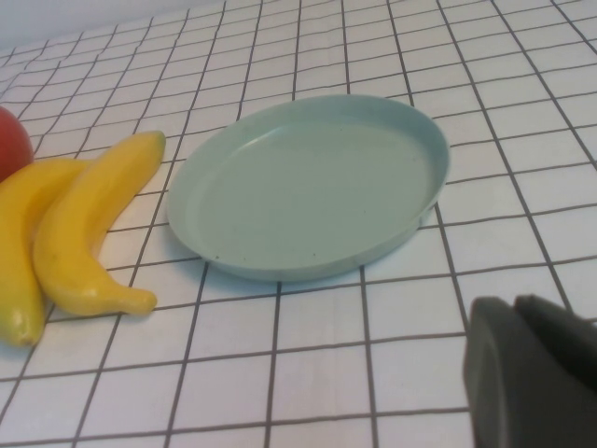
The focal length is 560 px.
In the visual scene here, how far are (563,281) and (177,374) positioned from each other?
0.212 m

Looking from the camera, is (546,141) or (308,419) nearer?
(308,419)

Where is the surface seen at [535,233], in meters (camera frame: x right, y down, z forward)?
(0.139, -0.001, 0.332)

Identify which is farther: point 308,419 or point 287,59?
point 287,59

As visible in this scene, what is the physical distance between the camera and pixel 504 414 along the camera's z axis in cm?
6.5

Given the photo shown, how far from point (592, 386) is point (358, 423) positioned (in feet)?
0.647

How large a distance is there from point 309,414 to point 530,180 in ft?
0.693

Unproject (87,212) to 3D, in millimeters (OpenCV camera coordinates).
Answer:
(-142, -16, 387)

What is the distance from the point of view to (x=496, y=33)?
1.749 ft

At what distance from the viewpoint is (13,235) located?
373 millimetres

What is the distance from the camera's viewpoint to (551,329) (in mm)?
98

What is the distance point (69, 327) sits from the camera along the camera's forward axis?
1.169ft

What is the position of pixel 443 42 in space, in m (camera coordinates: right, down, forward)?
(0.140, -0.184, 0.543)

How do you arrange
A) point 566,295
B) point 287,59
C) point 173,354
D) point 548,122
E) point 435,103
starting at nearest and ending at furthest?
1. point 566,295
2. point 173,354
3. point 548,122
4. point 435,103
5. point 287,59

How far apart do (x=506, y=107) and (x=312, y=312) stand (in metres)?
0.237

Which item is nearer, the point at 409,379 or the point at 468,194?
the point at 409,379

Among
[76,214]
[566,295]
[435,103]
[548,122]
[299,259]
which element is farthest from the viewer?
[435,103]

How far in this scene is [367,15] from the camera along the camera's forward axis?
0.633 metres

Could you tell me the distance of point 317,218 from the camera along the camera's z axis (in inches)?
14.90

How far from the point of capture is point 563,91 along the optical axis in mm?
436

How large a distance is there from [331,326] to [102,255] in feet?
0.607

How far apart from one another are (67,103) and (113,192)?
261 millimetres

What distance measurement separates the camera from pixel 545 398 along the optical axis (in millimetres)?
71
